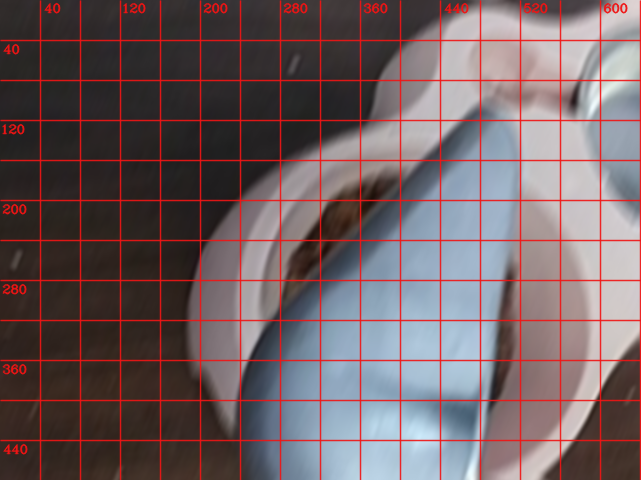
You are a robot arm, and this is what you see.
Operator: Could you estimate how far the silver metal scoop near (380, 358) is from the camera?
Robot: About 3.7 inches
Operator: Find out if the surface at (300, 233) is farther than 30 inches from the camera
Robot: No
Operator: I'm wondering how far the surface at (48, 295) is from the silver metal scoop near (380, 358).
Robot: About 8.6 inches
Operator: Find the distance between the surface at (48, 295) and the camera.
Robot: About 11.1 inches
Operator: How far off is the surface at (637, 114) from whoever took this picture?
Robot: About 13.2 inches
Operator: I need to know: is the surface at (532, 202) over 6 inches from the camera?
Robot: Yes
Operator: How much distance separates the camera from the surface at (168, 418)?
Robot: About 10.9 inches
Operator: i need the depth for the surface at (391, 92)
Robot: About 12.1 inches
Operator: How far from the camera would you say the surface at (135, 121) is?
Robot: About 12.1 inches
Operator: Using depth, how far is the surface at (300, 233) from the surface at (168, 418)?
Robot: About 3.4 inches
